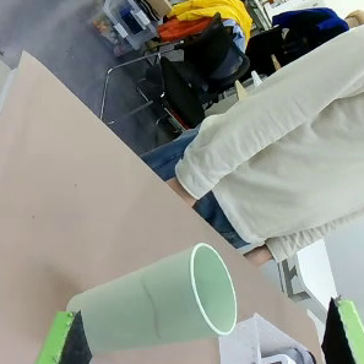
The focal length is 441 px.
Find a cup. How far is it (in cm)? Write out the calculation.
Position in the image: (147, 306)
Edge pixels: (139, 269), (170, 342)
Span in the image = sqrt((170 - 139)**2 + (342 - 269)**2) = 79 px
Physical span ~ 7.5 cm
Distance = focal length * physical span / span in the image = 441 * 7.5 / 79 = 41.9 cm
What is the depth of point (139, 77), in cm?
300.2
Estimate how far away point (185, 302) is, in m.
0.368
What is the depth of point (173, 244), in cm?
70.8
